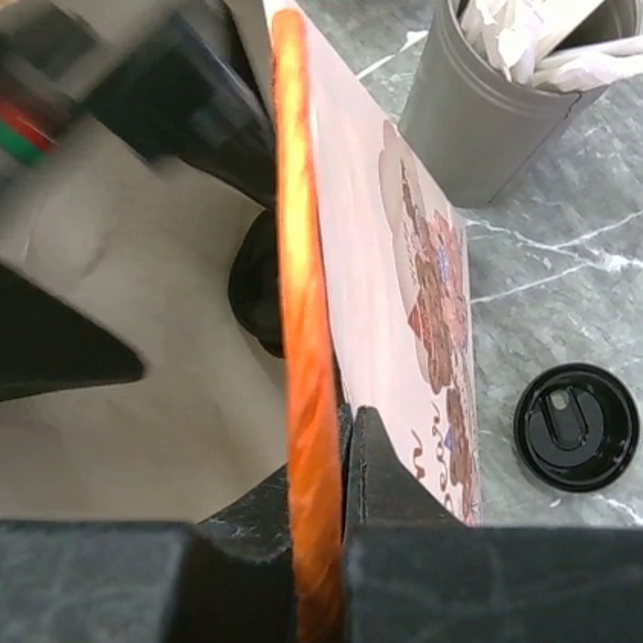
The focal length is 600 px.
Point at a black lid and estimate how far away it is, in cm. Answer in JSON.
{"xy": [576, 422], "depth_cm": 43.1}
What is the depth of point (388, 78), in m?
0.457
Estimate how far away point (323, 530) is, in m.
0.072
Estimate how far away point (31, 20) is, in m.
0.131
